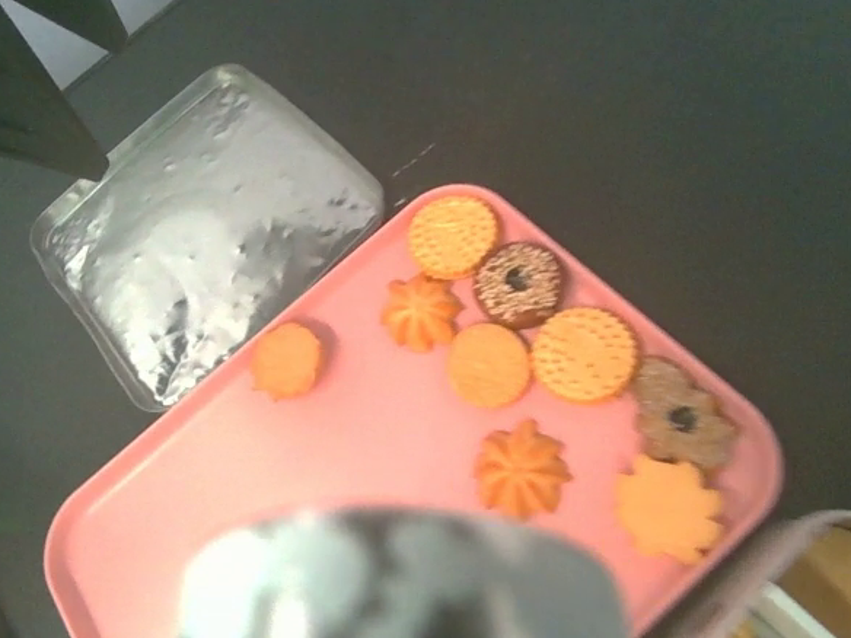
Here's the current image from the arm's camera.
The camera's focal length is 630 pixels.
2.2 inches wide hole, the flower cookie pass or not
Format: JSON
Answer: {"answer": true}
